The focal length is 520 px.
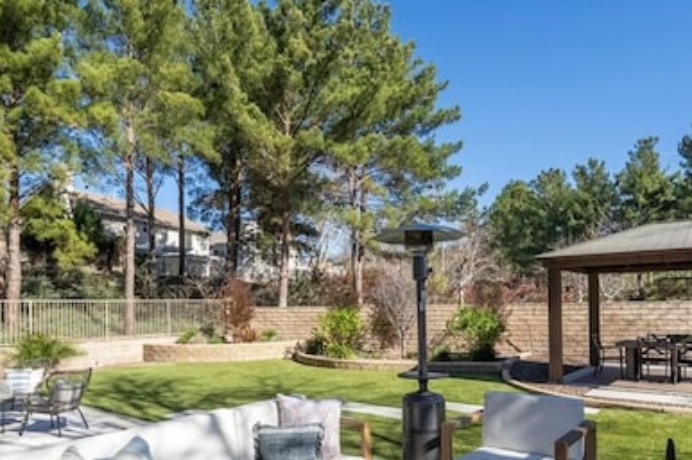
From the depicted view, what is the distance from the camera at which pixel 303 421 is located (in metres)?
3.92

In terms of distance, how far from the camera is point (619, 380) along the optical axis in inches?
356

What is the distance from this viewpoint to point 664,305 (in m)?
11.8

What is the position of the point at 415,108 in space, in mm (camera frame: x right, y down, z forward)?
(2597, -4395, 19745)

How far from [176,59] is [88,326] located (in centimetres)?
899

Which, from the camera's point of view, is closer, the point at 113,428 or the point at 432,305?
the point at 113,428

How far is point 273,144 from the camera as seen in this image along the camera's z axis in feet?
56.8

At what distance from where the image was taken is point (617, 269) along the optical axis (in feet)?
33.0

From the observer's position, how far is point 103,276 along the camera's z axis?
20159 mm

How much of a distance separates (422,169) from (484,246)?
5.07 meters

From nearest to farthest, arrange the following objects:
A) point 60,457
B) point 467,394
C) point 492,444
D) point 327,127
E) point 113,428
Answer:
point 60,457 < point 492,444 < point 113,428 < point 467,394 < point 327,127

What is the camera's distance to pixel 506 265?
75.6 feet

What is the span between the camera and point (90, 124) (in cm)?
1497

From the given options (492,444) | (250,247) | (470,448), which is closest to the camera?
(492,444)

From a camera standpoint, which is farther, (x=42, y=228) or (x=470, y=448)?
(x=42, y=228)

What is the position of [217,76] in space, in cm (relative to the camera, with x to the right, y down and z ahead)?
(-416, -493, 1785)

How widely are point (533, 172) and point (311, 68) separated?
46.6ft

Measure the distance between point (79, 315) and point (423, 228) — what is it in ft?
40.2

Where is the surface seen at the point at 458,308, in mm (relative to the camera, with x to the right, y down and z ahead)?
(2931, 2088, 13200)

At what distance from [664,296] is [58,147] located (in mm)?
19972

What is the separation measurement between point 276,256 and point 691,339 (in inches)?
660

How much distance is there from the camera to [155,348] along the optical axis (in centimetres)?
1388

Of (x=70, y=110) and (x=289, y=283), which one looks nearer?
(x=70, y=110)
